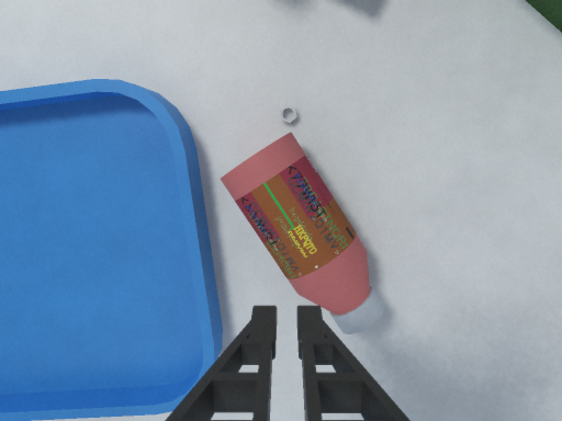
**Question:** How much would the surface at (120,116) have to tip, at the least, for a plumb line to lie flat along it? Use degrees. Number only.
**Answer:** 90

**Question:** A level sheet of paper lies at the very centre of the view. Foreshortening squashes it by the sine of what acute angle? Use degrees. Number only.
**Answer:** 79

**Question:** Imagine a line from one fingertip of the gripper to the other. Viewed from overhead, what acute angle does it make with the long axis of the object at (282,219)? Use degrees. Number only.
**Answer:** 57

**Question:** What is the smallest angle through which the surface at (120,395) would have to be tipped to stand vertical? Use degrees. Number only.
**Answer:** 0

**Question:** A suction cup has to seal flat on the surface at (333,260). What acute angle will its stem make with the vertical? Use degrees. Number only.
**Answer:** 17

